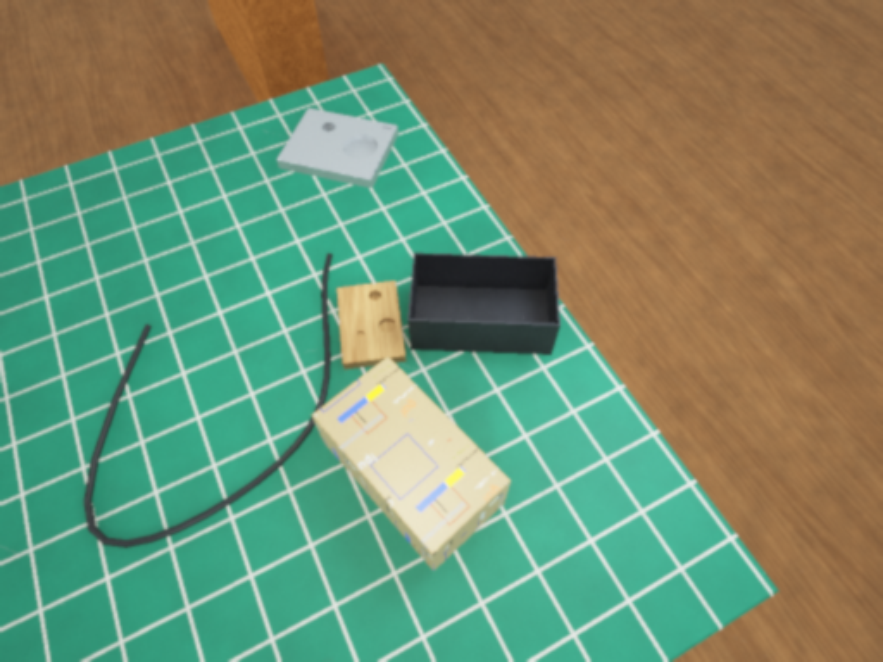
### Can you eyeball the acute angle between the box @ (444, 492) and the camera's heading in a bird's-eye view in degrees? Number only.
42

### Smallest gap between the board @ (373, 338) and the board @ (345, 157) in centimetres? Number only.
14

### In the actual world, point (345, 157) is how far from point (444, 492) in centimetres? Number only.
42

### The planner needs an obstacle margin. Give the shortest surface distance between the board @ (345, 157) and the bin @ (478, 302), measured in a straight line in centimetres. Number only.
14

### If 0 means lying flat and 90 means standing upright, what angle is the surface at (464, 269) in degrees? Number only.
90

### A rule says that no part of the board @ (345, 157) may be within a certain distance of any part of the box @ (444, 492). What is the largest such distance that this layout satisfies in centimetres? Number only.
25

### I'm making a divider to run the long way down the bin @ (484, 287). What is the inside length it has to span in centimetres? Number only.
13

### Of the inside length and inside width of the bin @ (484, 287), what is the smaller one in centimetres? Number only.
7

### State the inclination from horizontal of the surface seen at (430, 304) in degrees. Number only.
0

